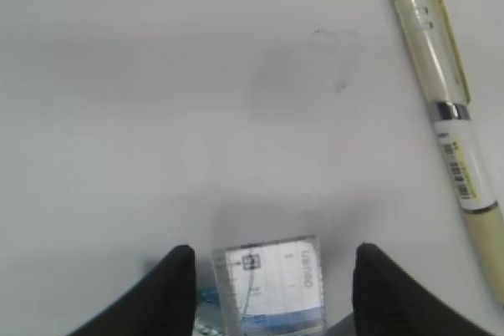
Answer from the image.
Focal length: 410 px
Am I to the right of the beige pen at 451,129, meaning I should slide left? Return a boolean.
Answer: False
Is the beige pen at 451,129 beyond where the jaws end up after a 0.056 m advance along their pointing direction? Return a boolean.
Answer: False
